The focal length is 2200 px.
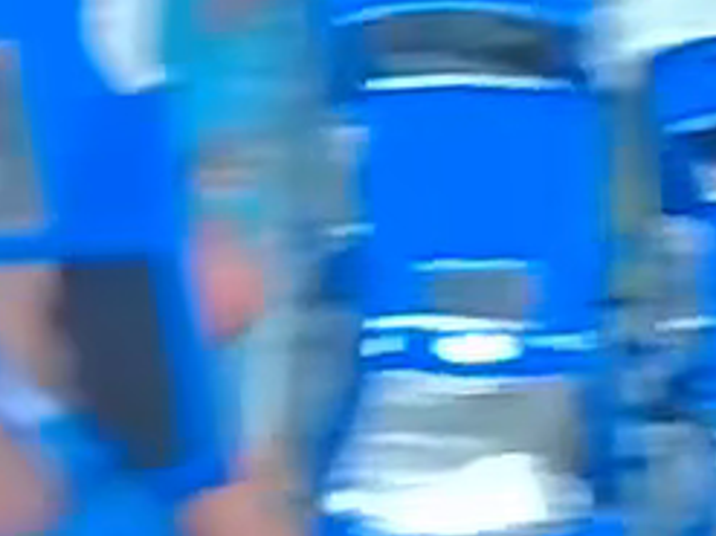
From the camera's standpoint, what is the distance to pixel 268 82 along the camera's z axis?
36.6 centimetres

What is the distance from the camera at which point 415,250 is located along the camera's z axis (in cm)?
32.3

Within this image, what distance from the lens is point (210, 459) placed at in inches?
11.60

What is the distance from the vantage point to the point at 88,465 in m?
0.29

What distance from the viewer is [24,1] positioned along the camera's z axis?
11.43 inches

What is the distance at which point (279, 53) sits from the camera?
0.37 meters

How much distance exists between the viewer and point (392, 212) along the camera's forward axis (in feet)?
1.06
